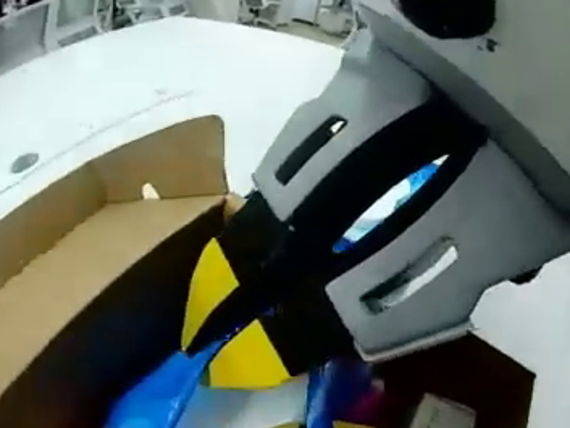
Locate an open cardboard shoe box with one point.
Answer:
(0, 341)

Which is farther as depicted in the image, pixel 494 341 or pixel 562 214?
pixel 494 341

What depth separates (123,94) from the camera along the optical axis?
0.439 m

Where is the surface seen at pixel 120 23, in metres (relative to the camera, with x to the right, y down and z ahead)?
(-1.729, -2.048, 2.863)

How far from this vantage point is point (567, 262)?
289 millimetres

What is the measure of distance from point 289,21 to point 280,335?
5227mm

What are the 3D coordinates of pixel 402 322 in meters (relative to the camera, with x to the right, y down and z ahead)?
(0.027, 0.025, 0.073)

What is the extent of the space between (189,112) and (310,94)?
180 millimetres

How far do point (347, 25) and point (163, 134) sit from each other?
4.898 m

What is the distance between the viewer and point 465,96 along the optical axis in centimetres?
6.4

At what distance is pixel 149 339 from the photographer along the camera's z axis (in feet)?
0.427

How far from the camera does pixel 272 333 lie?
0.091m

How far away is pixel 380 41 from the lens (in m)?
0.084

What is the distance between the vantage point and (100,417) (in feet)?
0.361

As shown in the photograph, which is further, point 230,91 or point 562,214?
point 230,91

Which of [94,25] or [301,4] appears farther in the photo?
[301,4]

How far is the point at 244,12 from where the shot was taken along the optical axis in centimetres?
390.6

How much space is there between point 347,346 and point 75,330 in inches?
3.55
